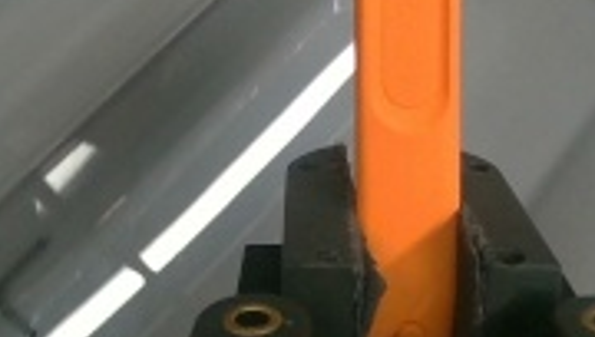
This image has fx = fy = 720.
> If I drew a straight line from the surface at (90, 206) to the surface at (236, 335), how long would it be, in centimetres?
Somewhere around 15.5 centimetres.
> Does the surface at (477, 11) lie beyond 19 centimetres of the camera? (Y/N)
Y
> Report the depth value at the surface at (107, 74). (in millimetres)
Roughly 231 millimetres.
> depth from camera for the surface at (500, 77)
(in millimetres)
About 237 millimetres from the camera.
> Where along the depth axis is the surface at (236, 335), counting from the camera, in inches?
The camera is 2.8 inches from the surface at (236, 335).
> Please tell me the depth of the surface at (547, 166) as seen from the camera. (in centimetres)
22.6 centimetres from the camera.
